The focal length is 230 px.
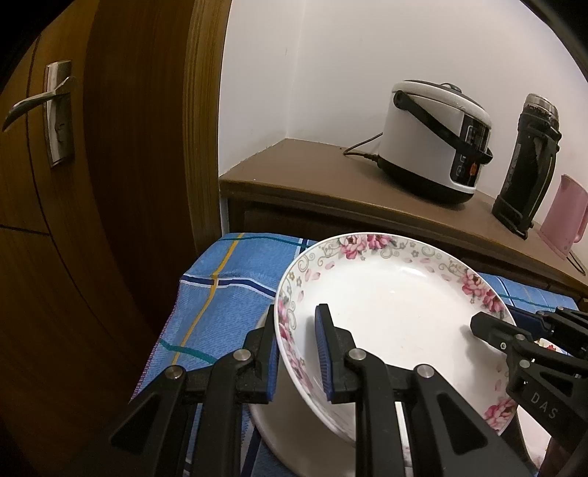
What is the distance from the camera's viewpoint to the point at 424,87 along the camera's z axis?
0.772ft

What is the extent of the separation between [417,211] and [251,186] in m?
0.230

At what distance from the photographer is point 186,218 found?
0.774ft

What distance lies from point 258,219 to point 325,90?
0.459 m

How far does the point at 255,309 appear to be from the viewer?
0.176m

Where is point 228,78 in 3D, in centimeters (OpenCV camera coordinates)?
(-8.4, -21.4, 20.7)

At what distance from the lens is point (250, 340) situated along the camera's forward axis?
0.294 feet

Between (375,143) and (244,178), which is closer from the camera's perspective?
(244,178)

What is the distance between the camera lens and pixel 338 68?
1.491 feet

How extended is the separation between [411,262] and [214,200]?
0.778ft

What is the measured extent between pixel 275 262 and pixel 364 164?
338mm

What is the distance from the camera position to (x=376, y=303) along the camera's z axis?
0.500 ft

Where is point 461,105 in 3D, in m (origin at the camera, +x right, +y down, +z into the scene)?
(0.245, -0.219, 0.213)

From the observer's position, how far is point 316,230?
0.308 m

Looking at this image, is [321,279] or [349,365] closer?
[349,365]

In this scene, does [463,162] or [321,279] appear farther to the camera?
[463,162]

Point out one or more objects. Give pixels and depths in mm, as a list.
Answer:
- plain white bowl [294,437]: 95 mm
- pink-flowered plate [397,312]: 147 mm
- table [228,294]: 189 mm

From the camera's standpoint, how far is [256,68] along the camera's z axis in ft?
0.886
